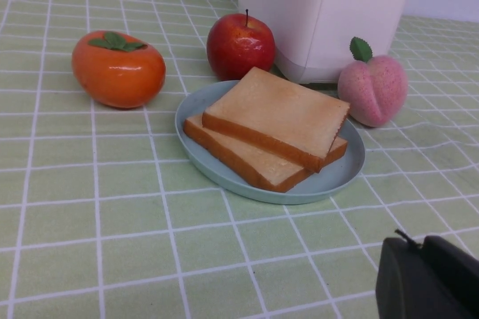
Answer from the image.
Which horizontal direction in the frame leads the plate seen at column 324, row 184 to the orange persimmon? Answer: left
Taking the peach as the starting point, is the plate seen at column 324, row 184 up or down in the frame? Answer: down
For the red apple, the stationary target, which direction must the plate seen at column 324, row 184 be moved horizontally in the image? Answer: left
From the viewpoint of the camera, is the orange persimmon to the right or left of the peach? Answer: left
